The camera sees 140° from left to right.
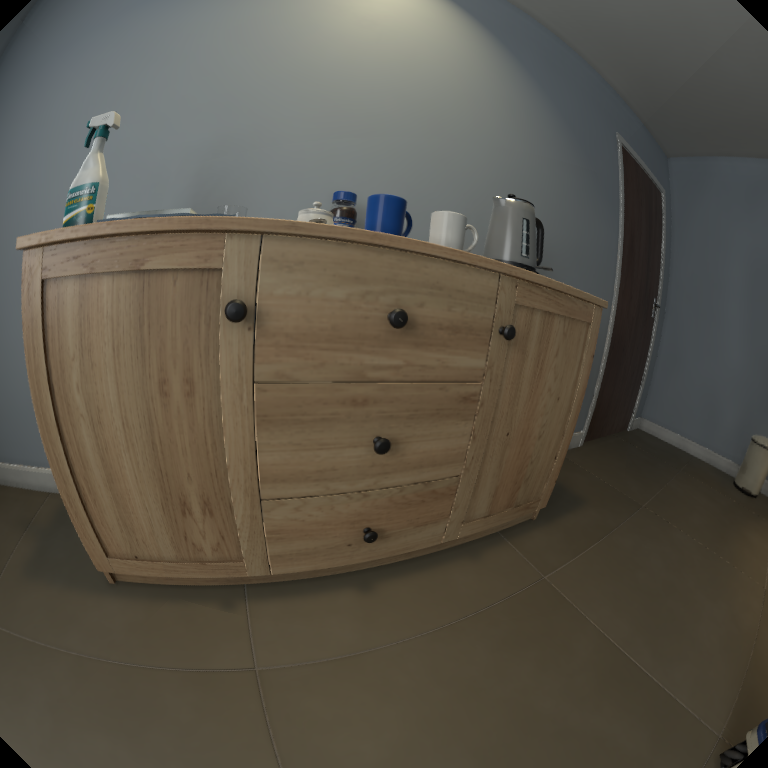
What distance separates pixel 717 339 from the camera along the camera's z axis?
139.3 centimetres

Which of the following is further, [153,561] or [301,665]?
[153,561]

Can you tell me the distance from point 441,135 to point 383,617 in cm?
143.6

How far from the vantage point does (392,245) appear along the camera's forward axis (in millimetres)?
482

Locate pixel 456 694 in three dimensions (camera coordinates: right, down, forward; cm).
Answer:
(14.7, 63.1, 40.2)

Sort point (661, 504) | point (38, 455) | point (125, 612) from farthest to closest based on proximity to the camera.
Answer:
point (661, 504)
point (38, 455)
point (125, 612)

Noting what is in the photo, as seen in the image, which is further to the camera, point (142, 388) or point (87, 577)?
point (87, 577)

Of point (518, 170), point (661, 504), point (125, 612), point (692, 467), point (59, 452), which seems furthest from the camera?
point (692, 467)

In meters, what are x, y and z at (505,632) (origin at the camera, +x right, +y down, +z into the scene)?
(0.295, 0.604, 0.555)

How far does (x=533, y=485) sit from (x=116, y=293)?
1145 millimetres

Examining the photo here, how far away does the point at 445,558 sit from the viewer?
0.817 meters

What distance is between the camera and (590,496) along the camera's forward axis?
1146 mm

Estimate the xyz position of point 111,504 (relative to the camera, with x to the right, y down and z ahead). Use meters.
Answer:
(-0.544, 0.240, 0.426)

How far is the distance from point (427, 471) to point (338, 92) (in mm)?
1120

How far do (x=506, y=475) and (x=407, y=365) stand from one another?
481 mm

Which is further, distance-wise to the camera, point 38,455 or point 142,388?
point 38,455

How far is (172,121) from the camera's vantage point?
0.522 m

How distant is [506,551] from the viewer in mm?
846

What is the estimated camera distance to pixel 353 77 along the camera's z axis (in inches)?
25.92

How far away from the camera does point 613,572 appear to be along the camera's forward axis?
0.702 meters

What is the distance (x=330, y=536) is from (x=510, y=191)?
4.233 feet

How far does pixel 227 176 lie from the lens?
656 mm

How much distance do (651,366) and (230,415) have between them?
2.857m
